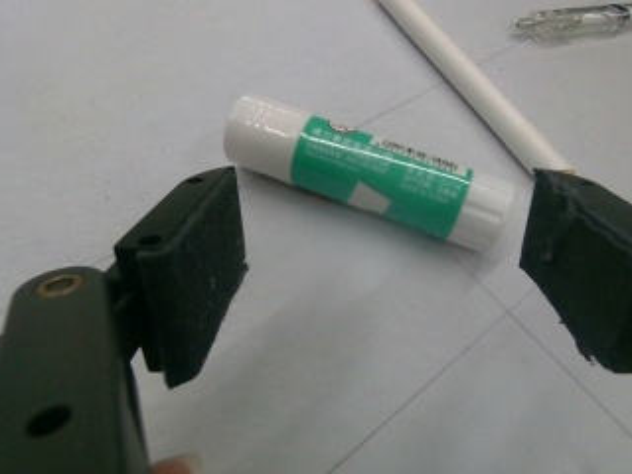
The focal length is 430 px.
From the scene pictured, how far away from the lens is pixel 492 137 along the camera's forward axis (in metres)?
0.17

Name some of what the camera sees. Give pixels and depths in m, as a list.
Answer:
- glue stick [366,172]: 0.136 m

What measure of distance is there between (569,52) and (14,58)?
25.8cm

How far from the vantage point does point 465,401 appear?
0.12 meters

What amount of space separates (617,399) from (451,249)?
67 millimetres

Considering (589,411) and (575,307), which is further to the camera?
(589,411)

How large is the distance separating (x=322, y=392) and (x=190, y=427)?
3.6 cm

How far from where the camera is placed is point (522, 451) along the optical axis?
4.46 inches

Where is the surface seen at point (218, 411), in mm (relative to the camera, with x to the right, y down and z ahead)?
(-26, 48, 120)

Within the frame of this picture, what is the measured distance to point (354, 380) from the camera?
0.12 m

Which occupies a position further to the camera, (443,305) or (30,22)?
(30,22)

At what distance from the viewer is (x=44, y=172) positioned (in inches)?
6.40

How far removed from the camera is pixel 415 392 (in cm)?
12.2

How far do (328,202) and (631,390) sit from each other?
0.375 ft

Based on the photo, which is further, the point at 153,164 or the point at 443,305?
the point at 153,164

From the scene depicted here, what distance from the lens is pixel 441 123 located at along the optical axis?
0.18 m

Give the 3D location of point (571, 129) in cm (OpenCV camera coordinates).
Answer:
(11.2, -4.7, 17.8)

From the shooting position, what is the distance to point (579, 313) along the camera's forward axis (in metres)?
0.08
